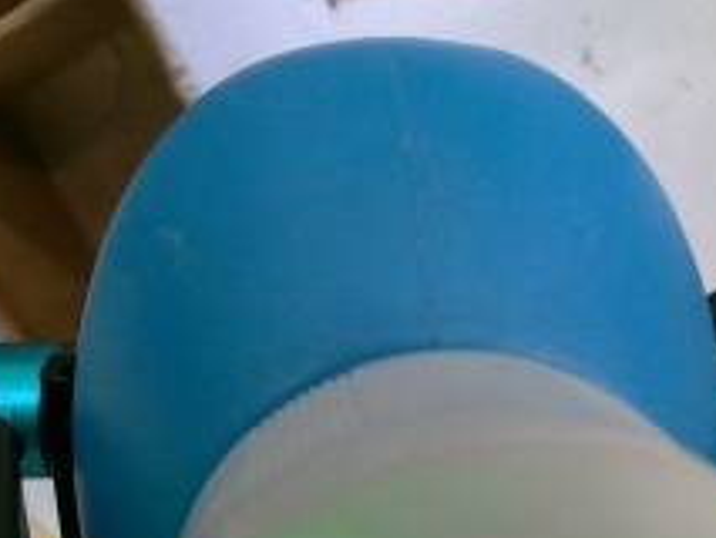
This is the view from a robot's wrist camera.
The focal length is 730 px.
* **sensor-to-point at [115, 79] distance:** 37.6 cm
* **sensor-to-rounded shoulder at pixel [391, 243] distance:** 8.8 cm
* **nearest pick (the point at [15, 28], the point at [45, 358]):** the point at [45, 358]
